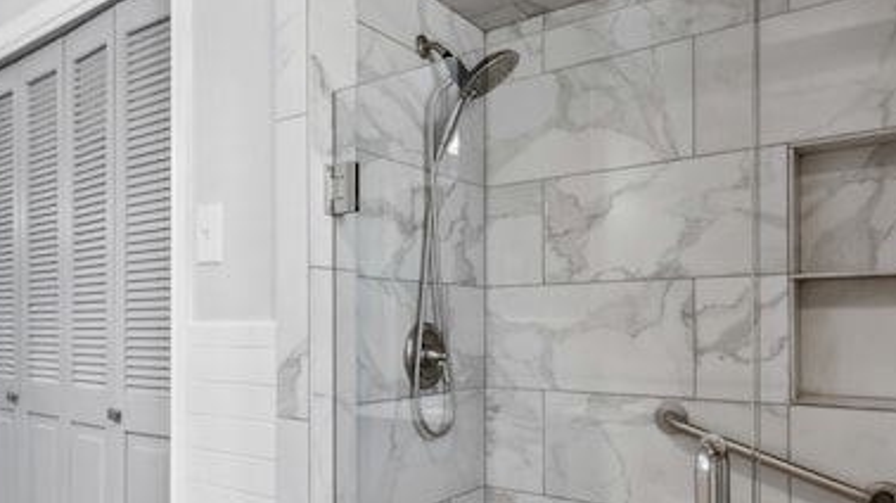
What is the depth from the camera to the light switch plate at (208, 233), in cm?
162.0
